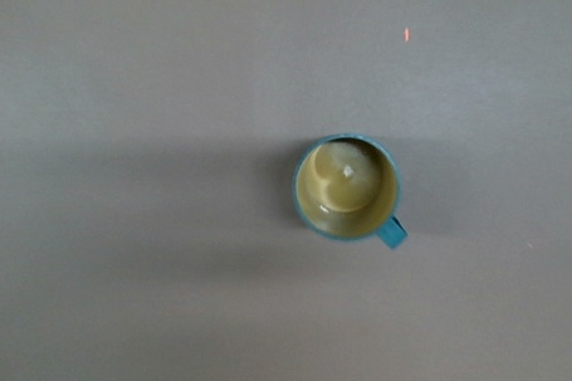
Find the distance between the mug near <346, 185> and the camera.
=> 18.1 inches.
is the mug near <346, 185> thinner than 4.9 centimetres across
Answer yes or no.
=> No.
